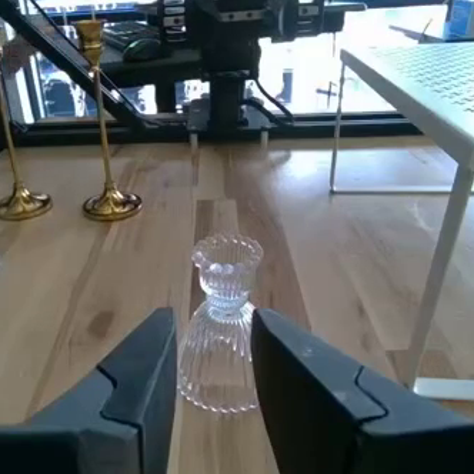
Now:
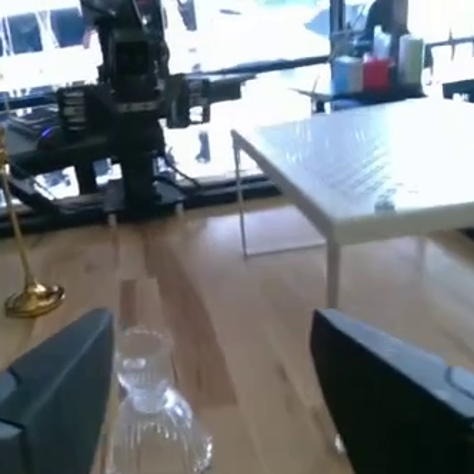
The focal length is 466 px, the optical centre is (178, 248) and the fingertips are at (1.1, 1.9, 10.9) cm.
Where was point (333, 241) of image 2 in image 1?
[466, 168]
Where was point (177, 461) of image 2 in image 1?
[242, 375]
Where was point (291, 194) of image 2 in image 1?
[418, 114]
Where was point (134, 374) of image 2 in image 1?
[219, 281]
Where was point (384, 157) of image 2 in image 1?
out of view
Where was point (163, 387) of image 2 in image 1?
[243, 299]
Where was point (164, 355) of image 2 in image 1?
[251, 267]
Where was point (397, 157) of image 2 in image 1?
out of view
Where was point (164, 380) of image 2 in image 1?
[246, 293]
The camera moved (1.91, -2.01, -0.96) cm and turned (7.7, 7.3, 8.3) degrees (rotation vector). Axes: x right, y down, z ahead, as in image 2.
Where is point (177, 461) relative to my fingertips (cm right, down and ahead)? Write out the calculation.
Match in image 1: (242, 375)
Lens distortion: small
With the camera's turn undone = (242, 375) rotated by (-7.7, -7.3, -8.3) degrees = (207, 436)
Parallax in x = 207 - 177 = 30 px
Pixels from centre = 207 - 178 = 29 px
Depth = (focal length * move right - pixels from centre * move ahead) / parallax = (466 * 1.91 - 29 * (-0.96)) / 30 = (890.06 - (-27.84)) / 30 = 917.9 / 30 = 30.6 cm
Right of the camera = (x - centre x) * depth / focal length = (177 - 178) * 30.6 / 466 = -0.1 cm
Down from the camera = (y - centre y) * depth / focal length = (461 - 248) * 30.6 / 466 = 14.0 cm
Offset = (right, down, depth) - fingertips = (-0.1, 14.0, 30.6) - (1.1, 1.9, 10.9) = (-1.2, 12.1, 19.7) cm
Is that point where the fingertips would close? no
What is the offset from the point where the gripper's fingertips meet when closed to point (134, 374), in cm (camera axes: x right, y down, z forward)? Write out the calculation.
Match in image 1: (219, 281)
Lens distortion: small
With the camera's turn undone = (219, 281) rotated by (-7.7, -7.3, -8.3) degrees = (169, 342)
Parallax in x = 169 - 134 = 35 px
Pixels from centre = 169 - 178 = -9 px
Depth = (focal length * move right - pixels from centre * move ahead) / parallax = (466 * 1.91 - (-9) * (-0.96)) / 35 = (890.06 - 8.64) / 35 = 881.42 / 35 = 25.2 cm
Right of the camera = (x - centre x) * depth / focal length = (134 - 178) * 25.2 / 466 = -2.4 cm
Down from the camera = (y - centre y) * depth / focal length = (374 - 248) * 25.2 / 466 = 6.8 cm
Offset = (right, down, depth) - fingertips = (-2.4, 6.8, 25.2) - (1.1, 1.9, 10.9) = (-3.5, 4.9, 14.3) cm
Is that point where the fingertips would close? no
